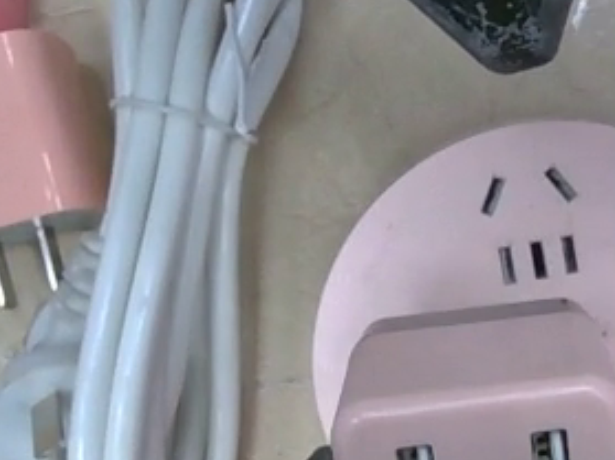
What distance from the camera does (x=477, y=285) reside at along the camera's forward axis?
0.19m

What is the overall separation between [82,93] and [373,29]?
70 millimetres

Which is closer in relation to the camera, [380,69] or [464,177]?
[464,177]

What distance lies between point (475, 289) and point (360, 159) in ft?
0.20

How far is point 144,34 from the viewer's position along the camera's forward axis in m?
0.21

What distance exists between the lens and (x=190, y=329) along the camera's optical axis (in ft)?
0.70

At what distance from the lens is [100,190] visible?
0.23 m

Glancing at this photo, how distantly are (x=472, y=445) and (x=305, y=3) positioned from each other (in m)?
0.15

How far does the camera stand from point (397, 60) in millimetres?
240

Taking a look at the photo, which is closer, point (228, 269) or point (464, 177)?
point (464, 177)

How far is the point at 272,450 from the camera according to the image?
9.28 inches

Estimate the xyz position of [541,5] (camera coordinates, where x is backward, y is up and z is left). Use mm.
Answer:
(-141, 34, -35)

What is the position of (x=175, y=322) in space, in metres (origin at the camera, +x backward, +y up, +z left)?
(-0.211, -0.020, 0.027)

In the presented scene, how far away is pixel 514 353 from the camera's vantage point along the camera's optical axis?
135 millimetres

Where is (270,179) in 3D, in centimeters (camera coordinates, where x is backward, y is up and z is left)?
(-24.3, 1.2, 0.8)

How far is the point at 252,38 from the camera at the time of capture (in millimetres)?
214

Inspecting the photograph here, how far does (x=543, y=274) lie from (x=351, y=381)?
0.222 feet

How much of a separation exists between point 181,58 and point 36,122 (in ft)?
0.12

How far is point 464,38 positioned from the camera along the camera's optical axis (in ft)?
0.51

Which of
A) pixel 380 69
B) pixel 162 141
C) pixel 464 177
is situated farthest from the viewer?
pixel 380 69

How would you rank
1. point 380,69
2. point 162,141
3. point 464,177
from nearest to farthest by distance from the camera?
1. point 464,177
2. point 162,141
3. point 380,69
